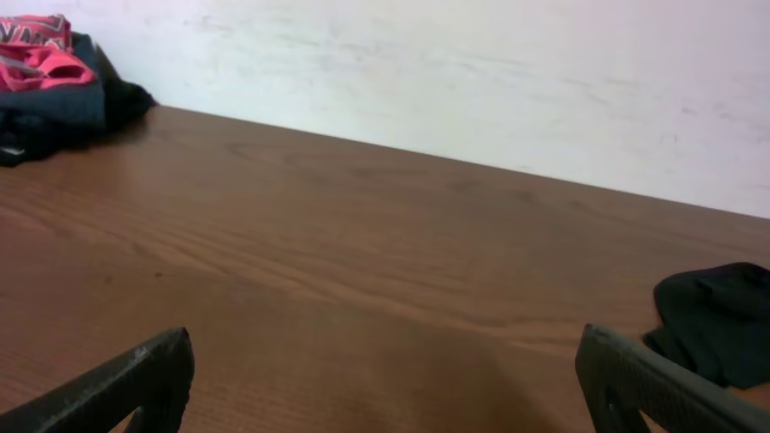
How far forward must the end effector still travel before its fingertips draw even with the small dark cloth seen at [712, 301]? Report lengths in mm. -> The small dark cloth seen at [712, 301]: 221 millimeters.
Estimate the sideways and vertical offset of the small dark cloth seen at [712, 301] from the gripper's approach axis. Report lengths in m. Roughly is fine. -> Go 0.30 meters right and 0.15 meters down.
